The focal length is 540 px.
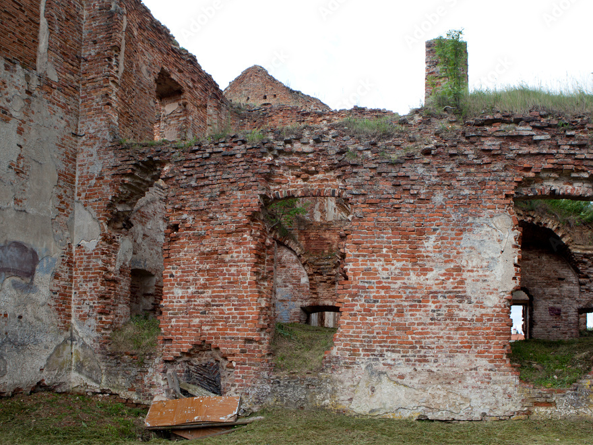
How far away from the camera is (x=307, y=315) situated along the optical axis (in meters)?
13.4

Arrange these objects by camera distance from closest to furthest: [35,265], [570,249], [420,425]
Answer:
[420,425]
[35,265]
[570,249]

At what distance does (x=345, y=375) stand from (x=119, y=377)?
3.37 meters

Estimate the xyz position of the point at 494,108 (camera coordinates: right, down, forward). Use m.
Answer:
(2.71, -1.57, 7.40)

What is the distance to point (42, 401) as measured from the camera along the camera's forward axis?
23.9 feet

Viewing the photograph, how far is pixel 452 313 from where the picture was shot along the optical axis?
22.2ft

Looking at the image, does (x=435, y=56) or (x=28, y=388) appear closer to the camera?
(x=28, y=388)

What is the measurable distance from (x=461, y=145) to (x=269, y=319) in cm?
349

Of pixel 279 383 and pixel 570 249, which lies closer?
pixel 279 383

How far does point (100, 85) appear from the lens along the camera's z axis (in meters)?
8.84

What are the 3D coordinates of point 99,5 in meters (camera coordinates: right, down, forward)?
(-3.38, -3.73, 9.15)

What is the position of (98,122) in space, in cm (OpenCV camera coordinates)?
(-323, -163, 870)

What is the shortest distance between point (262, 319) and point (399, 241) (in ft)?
6.86

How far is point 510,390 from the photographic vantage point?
6.50 metres

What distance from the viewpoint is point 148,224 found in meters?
10.3

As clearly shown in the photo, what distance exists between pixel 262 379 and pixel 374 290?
6.14ft

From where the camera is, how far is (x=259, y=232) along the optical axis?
749 centimetres

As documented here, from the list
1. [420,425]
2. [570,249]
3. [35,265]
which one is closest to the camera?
[420,425]

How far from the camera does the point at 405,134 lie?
24.3 ft

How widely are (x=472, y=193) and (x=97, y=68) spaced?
6.33 metres

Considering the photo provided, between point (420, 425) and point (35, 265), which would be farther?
point (35, 265)

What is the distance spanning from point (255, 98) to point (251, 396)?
40.6 feet

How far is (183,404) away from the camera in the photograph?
673cm
